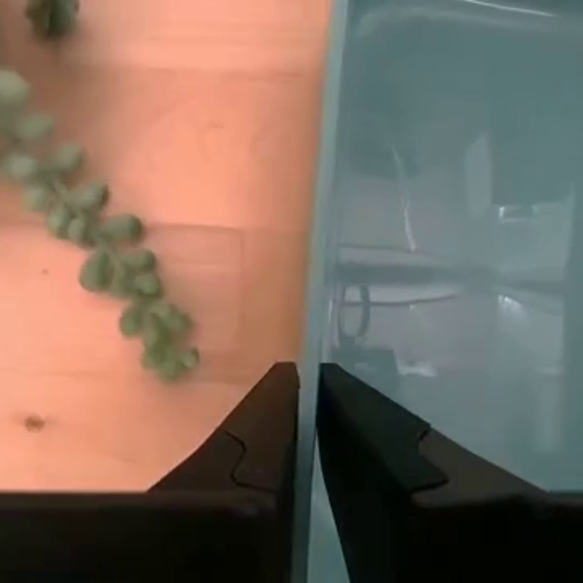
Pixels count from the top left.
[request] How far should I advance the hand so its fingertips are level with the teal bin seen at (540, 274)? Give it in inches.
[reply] 2.4 inches
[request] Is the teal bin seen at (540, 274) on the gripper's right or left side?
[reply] Right
